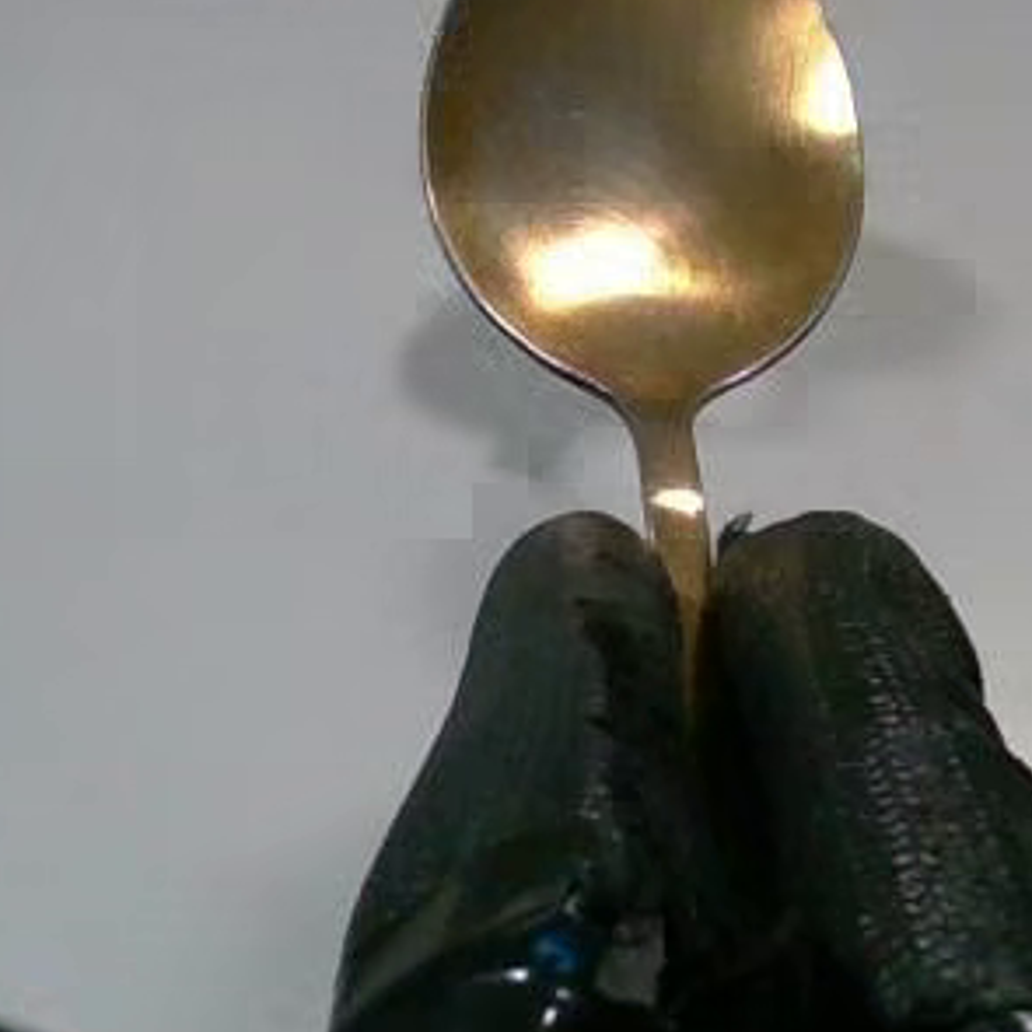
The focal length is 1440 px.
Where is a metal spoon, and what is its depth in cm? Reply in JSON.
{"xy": [641, 159], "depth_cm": 12.8}
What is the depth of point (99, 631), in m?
0.303
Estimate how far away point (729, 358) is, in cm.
12.7
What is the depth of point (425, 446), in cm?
34.6
